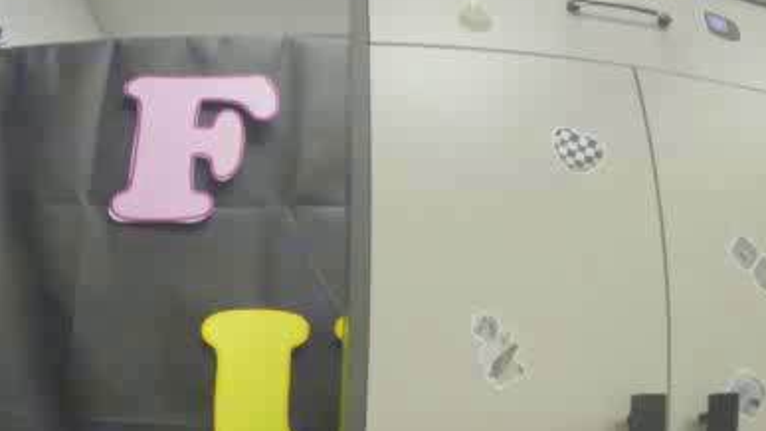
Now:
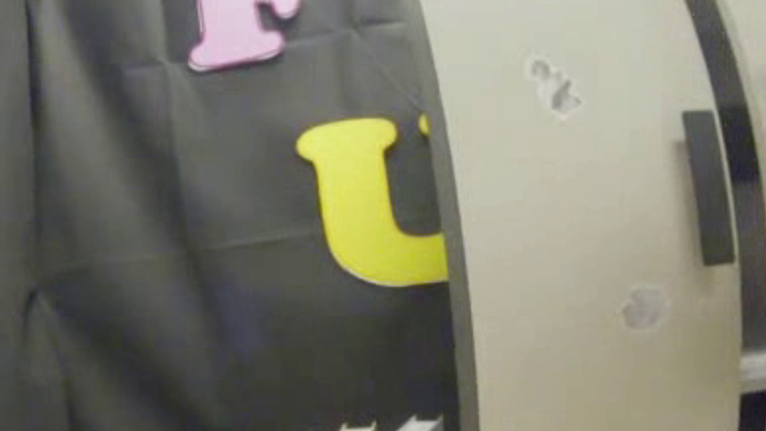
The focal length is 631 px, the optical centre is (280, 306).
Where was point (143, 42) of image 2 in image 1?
[68, 174]
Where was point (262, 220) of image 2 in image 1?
[149, 400]
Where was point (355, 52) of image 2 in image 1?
[284, 232]
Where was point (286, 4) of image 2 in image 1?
[224, 165]
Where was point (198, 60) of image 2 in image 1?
[119, 209]
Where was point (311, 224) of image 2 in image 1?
[201, 415]
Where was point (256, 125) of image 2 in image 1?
[163, 294]
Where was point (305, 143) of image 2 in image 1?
[211, 326]
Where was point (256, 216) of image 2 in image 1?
[144, 394]
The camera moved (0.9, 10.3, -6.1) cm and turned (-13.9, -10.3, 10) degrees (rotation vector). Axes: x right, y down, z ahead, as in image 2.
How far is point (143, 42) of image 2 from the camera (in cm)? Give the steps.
Match in image 1: (68, 174)
Lens distortion: too large to triangulate
Depth by eye ≈ 108.7 cm
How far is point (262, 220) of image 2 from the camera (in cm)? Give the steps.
Match in image 1: (149, 400)
Lens distortion: too large to triangulate
Depth by eye ≈ 107.3 cm
